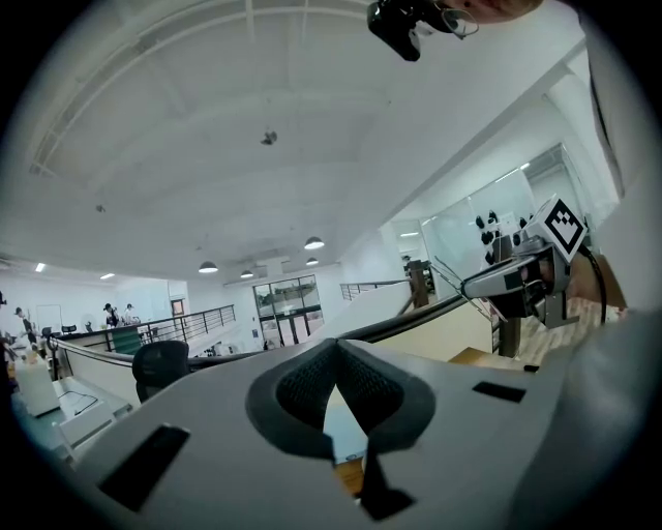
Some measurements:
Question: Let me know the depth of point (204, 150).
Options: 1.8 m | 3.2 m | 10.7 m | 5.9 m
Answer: 1.8 m

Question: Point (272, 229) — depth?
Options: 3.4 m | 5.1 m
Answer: 5.1 m

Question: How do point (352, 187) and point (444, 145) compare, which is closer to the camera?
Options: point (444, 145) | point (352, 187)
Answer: point (444, 145)

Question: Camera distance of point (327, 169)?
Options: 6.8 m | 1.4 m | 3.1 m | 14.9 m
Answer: 3.1 m

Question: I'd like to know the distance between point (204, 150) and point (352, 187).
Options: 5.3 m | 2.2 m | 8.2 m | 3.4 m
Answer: 3.4 m

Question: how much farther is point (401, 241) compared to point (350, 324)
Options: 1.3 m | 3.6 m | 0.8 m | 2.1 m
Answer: 2.1 m

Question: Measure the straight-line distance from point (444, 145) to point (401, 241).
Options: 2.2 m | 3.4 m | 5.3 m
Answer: 3.4 m

